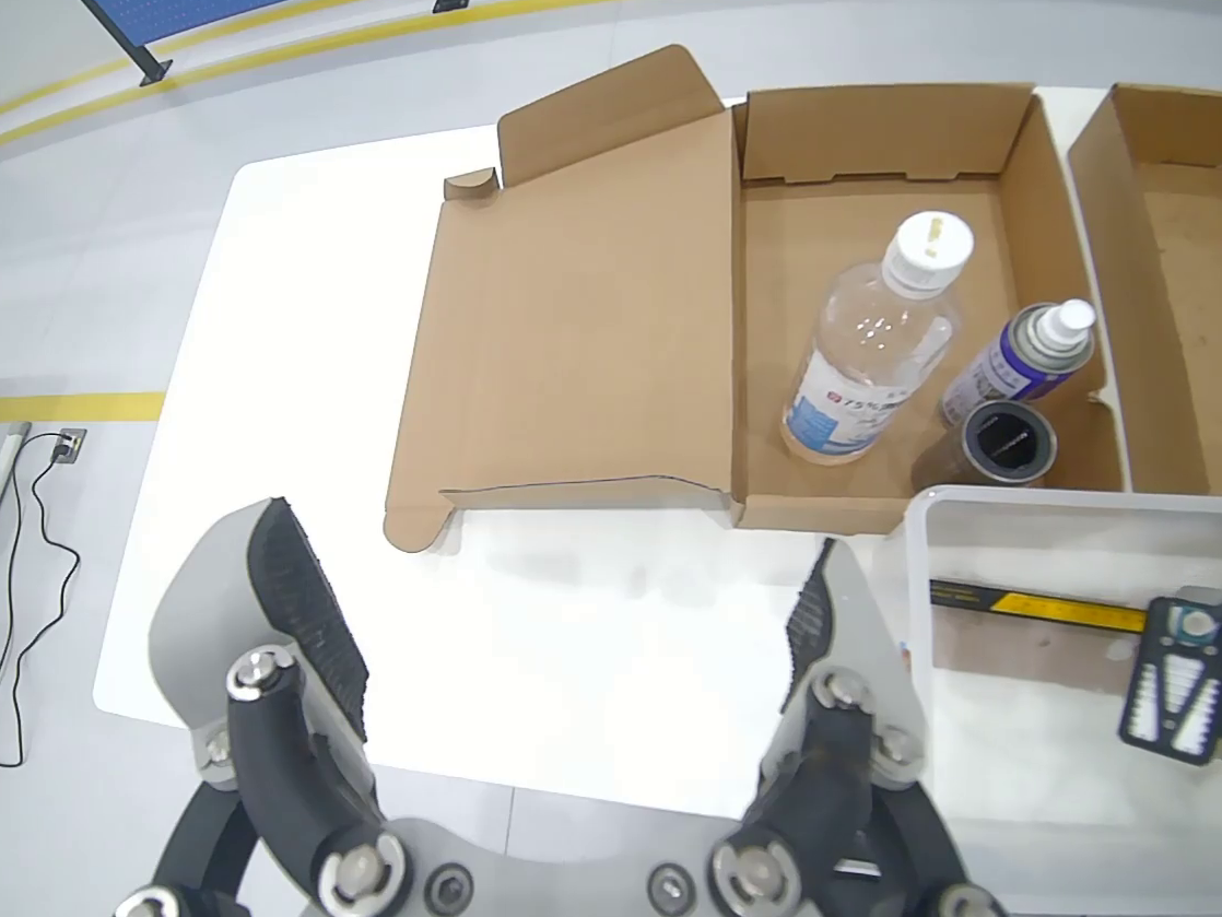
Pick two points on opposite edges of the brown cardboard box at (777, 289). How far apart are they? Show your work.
Real size ≈ 48.9 cm
Edge pixels: (424, 303), (1086, 277)
Apparent size = √((1086 - 424)² + (303 - 277)²) = 663 px
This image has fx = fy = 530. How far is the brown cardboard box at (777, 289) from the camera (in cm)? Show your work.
Depth = focal length · real size / apparent size = 530 · 48.9 / 663 = 39.1 cm
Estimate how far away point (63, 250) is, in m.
1.87
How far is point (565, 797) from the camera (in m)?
1.03
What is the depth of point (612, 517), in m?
0.40
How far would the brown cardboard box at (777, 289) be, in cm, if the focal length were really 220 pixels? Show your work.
Depth = focal length · real size / apparent size = 220 · 48.9 / 663 = 16.2 cm
